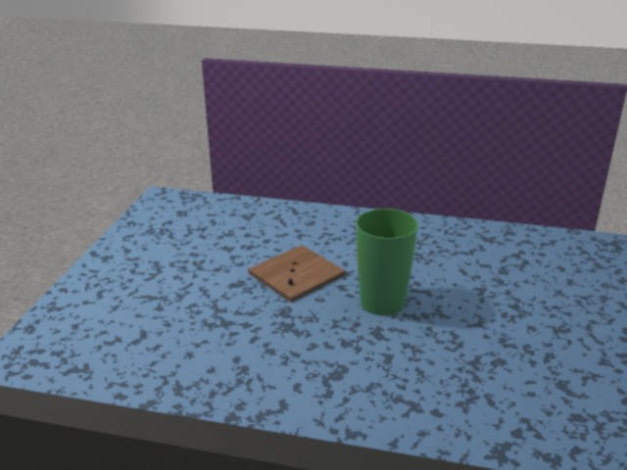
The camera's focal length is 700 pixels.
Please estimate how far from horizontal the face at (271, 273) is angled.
About 0 deg.
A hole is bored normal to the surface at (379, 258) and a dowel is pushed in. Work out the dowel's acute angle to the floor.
About 3 deg.
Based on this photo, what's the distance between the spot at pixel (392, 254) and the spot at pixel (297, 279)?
About 16.0 centimeters.
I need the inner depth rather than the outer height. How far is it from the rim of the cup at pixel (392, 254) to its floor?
About 11.1 centimeters.
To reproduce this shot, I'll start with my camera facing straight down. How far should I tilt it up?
About 60 deg.
